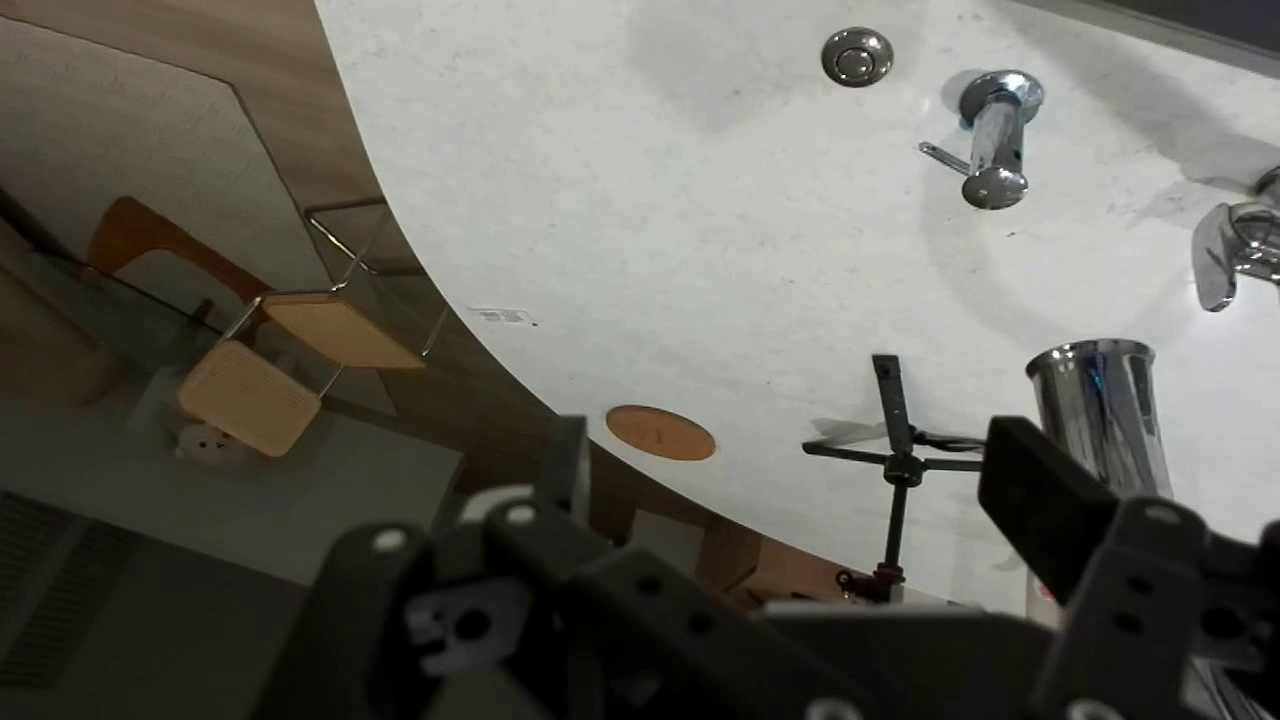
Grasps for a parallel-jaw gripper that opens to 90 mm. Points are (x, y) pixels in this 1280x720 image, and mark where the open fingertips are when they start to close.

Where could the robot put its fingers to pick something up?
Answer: [[947, 157], [1048, 154]]

